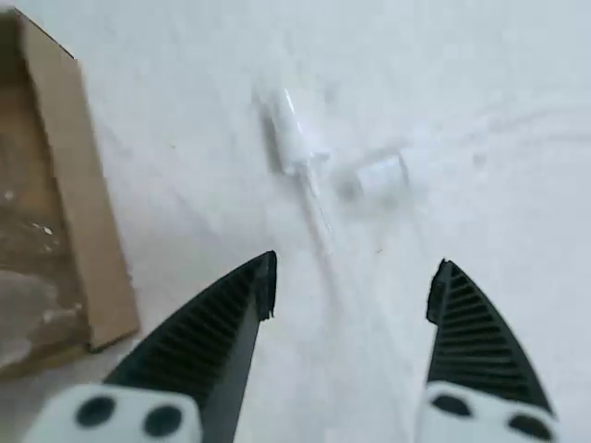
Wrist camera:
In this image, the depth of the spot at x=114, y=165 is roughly 0.228 m.
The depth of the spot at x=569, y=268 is 0.216 m.
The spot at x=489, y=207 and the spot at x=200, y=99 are 0.165 m apart.
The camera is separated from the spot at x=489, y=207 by 0.221 m.
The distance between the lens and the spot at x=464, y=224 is 0.220 m.
